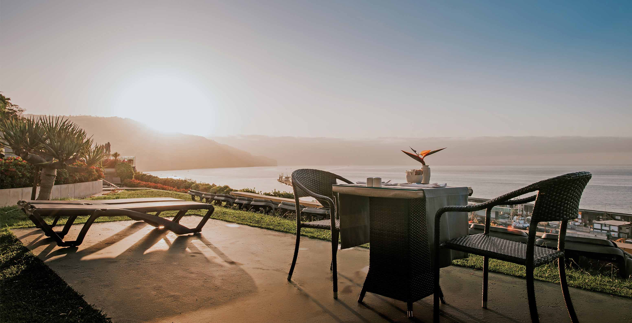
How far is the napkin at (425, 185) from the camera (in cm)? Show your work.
Endpoints: (399, 185), (446, 185)
Real span: about 33.2 cm
Span in pixels = 446 - 399 = 47 px
Focal length: about 330 px
Depth = focal length * real span / span in pixels = 330 * 33.2 / 47 = 233.1 cm
